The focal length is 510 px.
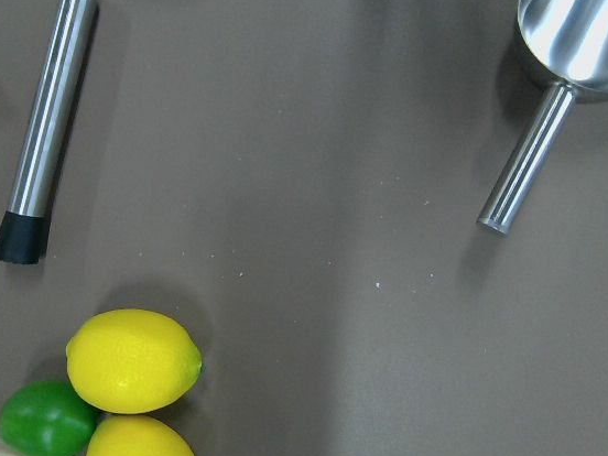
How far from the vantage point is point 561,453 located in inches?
13.22

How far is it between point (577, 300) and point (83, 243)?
0.349 metres

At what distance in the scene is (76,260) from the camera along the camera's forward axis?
382 mm

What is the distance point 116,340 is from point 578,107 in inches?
13.12

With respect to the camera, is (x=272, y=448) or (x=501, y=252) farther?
(x=272, y=448)

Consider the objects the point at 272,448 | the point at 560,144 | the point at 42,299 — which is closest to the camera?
the point at 560,144

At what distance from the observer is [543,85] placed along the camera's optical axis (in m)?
0.303

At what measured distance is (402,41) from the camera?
0.347m

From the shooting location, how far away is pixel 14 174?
36.8cm

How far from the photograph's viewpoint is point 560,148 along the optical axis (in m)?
0.333

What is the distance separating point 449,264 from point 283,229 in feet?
0.382

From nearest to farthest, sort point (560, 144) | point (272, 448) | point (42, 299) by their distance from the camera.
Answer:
point (560, 144), point (272, 448), point (42, 299)

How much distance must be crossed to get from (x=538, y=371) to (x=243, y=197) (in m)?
0.231

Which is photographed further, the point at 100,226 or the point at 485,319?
the point at 100,226

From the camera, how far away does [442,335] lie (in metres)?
0.346

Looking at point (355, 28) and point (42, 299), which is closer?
point (355, 28)

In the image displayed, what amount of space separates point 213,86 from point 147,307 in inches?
6.63

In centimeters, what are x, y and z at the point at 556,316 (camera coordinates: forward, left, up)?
(33.5, -16.6, -5.8)

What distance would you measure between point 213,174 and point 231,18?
0.113m

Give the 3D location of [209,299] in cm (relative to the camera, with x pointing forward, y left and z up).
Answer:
(36.8, 6.8, -5.1)

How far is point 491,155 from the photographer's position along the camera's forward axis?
34.0cm

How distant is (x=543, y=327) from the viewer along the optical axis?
13.24 inches

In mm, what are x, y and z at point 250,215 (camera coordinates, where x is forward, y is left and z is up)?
(363, 38, 9)
